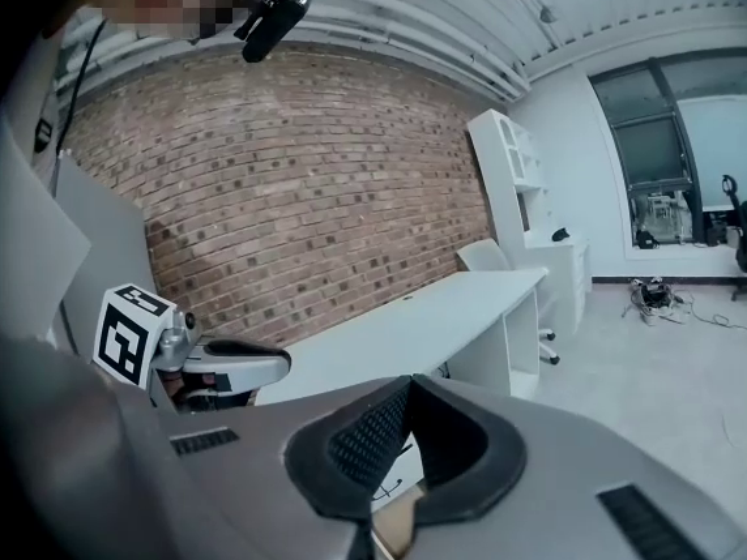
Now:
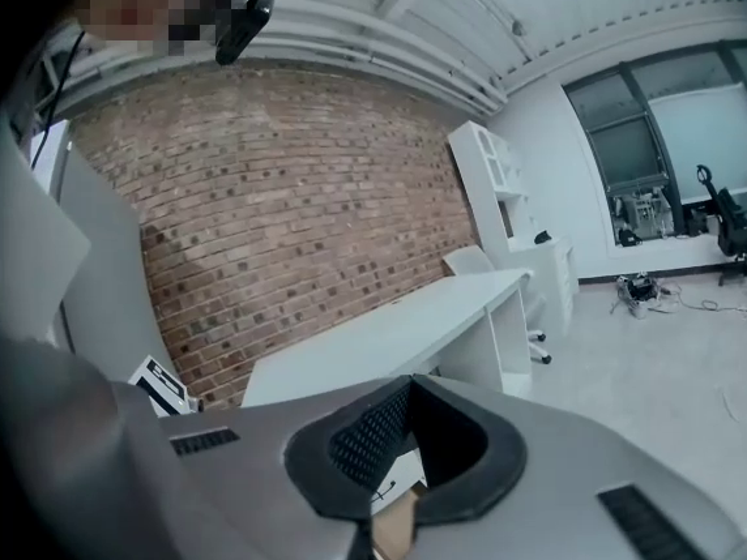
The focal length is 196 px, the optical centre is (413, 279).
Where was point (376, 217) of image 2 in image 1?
[390, 209]
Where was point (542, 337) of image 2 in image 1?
[552, 336]
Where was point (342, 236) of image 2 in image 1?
[355, 229]
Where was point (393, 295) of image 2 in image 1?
[405, 290]
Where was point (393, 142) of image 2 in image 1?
[410, 129]
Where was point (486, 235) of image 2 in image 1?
[502, 229]
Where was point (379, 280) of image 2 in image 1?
[391, 274]
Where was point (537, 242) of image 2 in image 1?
[554, 239]
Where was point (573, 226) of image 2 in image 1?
[592, 223]
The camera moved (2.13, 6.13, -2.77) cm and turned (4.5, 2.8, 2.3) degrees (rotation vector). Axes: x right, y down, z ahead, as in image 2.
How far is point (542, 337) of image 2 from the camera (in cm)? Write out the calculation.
Match in image 1: (552, 336)
Lens distortion: too large to triangulate
Depth ~ 143.4 cm
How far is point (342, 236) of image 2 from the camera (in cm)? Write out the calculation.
Match in image 1: (355, 229)
Lens distortion: small
Without the rotation = (355, 229) rotated by (-4.5, -2.8, -2.3) degrees = (344, 247)
Disparity in y = 247 - 236 = 11 px
Pixels from centre = 247 - 279 = -32 px
Depth = (focal length * move down - pixels from centre * move ahead) / disparity = (196 * 6.13 - (-32) * (-2.77)) / 11 = (1201.48 - 88.64) / 11 = 1112.84 / 11 = 101.2 cm
